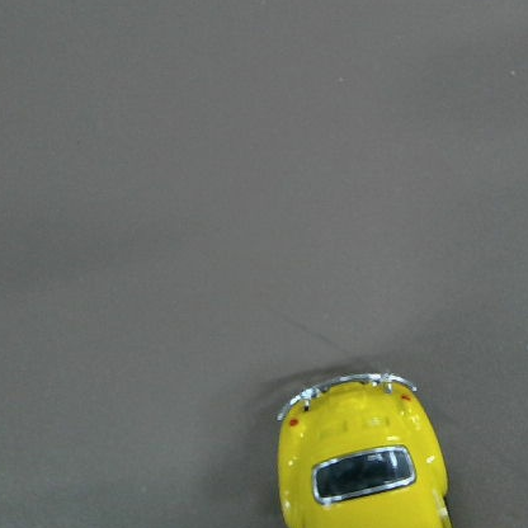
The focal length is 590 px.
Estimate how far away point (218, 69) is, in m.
0.208
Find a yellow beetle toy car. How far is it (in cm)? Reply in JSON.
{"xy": [361, 463], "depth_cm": 15.6}
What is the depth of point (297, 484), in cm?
15.9
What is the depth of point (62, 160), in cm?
20.0
